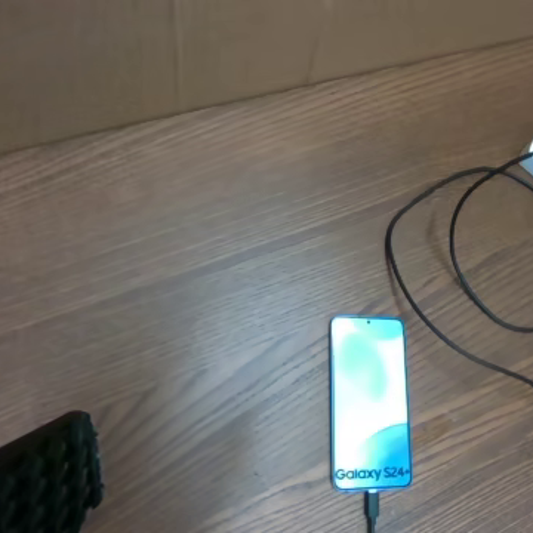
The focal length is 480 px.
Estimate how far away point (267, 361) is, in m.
0.45
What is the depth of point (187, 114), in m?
0.50
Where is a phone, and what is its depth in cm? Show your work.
Pixel: (370, 450)
Edge pixels: (367, 318), (372, 489)
Size in the image = √((372 − 367)² + (489 − 318)²) = 171 px
True size ≈ 15.7 cm
Distance = focal length × true size / size in the image = 480 × 15.7 / 171 = 44.1 cm
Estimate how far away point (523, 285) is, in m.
0.54
